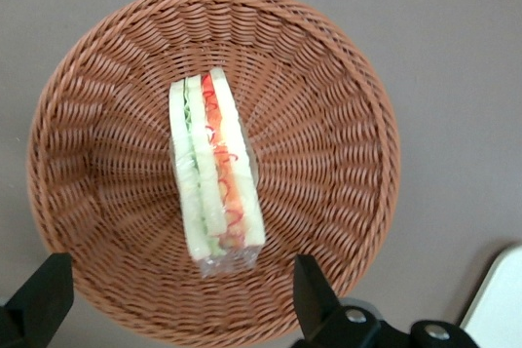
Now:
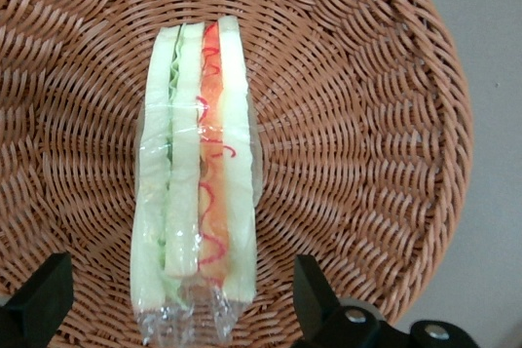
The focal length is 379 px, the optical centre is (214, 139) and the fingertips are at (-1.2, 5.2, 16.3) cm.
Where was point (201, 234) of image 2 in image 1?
[226, 209]
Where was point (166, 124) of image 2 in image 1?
[189, 147]
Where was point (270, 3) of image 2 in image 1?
[243, 52]
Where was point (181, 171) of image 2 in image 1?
[205, 174]
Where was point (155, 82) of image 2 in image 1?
[176, 121]
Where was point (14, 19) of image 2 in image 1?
[73, 95]
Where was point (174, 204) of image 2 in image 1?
[206, 193]
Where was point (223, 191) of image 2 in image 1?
[234, 181]
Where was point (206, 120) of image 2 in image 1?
[215, 140]
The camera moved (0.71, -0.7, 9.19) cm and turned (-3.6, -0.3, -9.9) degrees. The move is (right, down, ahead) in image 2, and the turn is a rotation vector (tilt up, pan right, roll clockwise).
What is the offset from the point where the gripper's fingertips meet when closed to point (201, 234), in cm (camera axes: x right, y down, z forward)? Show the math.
Same point in image 1: (226, 209)
Lens distortion: small
With the camera's turn undone = (226, 209) rotated by (3.6, 0.3, 9.9) degrees = (218, 186)
Disparity in y = 186 - 234 = -48 px
Pixels from centre = 186 - 139 = 47 px
Depth = (focal length * move down - pixels from centre * move ahead) / disparity = (379 * (-0.7) - 47 * 9.19) / (-48) = (-265.3 - 431.93) / (-48) = -697.23 / (-48) = 14.5 cm
Right of the camera = (x - centre x) * depth / focal length = (201 - 214) * 14.5 / 379 = -0.5 cm
Down from the camera = (y - centre y) * depth / focal length = (234 - 139) * 14.5 / 379 = 3.6 cm
From the fingertips = (right, down, depth) - fingertips = (-0.5, 3.6, 14.5) - (-1.2, 5.2, 16.3) = (0.7, -1.6, -1.8) cm
If I closed now, would that point be between the fingertips? no
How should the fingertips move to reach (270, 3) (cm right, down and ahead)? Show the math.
Same point in image 1: (243, 52)
Lens distortion: small
With the camera's turn undone = (243, 52) rotated by (3.6, 0.3, 9.9) degrees = (262, 33)
Disparity in y = 33 - 3 = 30 px
Pixels from centre = 33 - 139 = -106 px
Depth = (focal length * move down - pixels from centre * move ahead) / disparity = (379 * (-0.7) - (-106) * 9.19) / 30 = (-265.3 - (-974.14)) / 30 = 708.84 / 30 = 23.6 cm
Right of the camera = (x - centre x) * depth / focal length = (270 - 214) * 23.6 / 379 = 3.5 cm
Down from the camera = (y - centre y) * depth / focal length = (3 - 139) * 23.6 / 379 = -8.5 cm
From the fingertips = (right, down, depth) - fingertips = (3.5, -8.5, 23.6) - (-1.2, 5.2, 16.3) = (4.7, -13.7, 7.3) cm
If I closed now, would that point be between the fingertips? no
